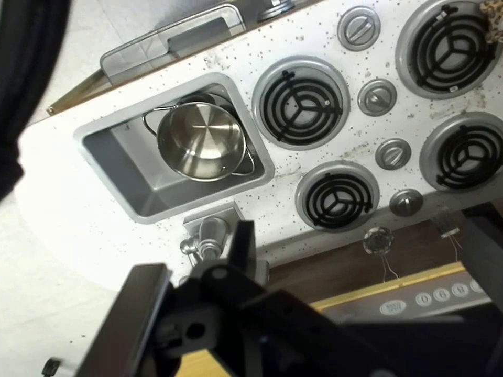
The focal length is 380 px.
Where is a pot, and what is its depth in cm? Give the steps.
Pixel: (201, 141)
Endpoints: (162, 119), (240, 163)
Size in the image = √((240 − 162)² + (163 − 119)²) = 90 px
Actual size ≈ 12.7 cm
Distance = focal length × actual size ÷ size in the image = 380 × 12.7 ÷ 90 = 53.6 cm
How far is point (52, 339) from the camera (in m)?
1.635
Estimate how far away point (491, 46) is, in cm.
46.8
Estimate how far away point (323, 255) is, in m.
0.656
